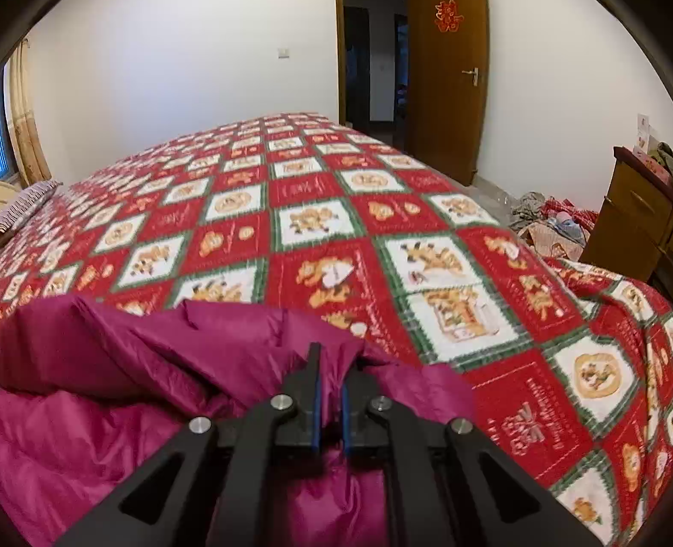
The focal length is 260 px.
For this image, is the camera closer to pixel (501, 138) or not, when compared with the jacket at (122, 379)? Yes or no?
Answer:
no
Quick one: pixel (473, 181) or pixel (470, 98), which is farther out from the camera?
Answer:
pixel (473, 181)
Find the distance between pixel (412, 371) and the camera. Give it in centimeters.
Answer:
12.5
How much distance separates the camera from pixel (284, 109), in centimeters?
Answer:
176.2
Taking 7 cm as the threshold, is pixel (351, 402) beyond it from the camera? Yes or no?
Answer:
yes
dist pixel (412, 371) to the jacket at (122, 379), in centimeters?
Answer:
16.7
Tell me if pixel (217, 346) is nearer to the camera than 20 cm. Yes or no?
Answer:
yes
